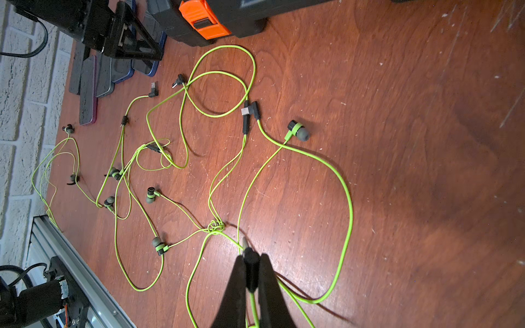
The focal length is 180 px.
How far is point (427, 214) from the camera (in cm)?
13.2
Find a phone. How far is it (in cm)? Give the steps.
Position in the image: (88, 99)
Edges: (87, 124), (89, 56)
Size in pixels = sqrt((89 - 87)^2 + (124 - 56)^2) = 68 px
True size ≈ 14.4 cm
Depth = focal length * true size / size in pixels = 180 * 14.4 / 68 = 38.1 cm
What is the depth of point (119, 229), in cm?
32.3
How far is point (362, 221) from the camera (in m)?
0.150
